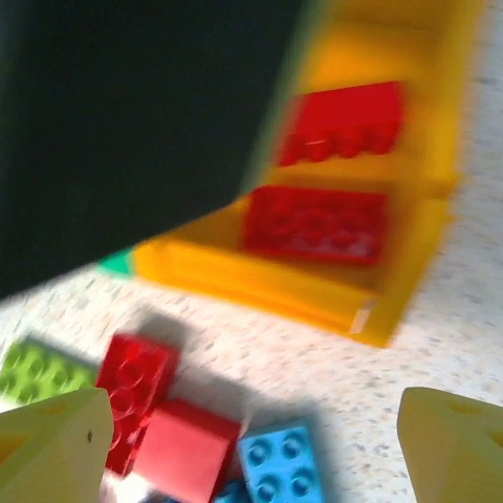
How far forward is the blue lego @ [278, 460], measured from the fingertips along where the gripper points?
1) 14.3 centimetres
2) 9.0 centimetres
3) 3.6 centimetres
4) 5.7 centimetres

4

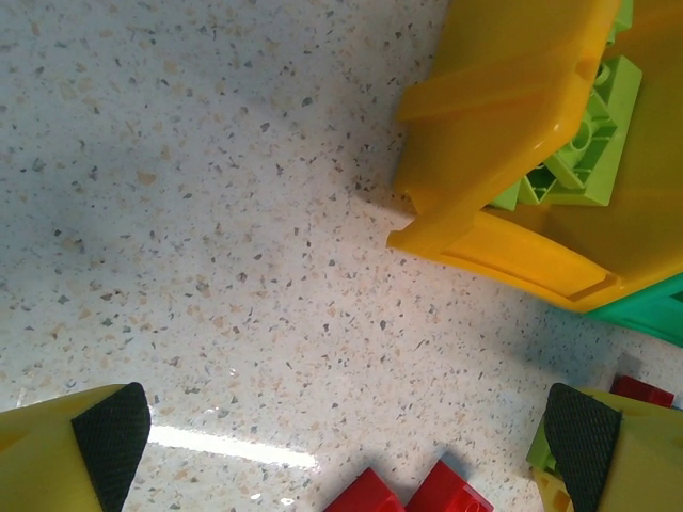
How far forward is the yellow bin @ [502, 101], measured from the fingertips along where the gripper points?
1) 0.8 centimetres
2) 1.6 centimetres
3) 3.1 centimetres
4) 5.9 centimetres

4

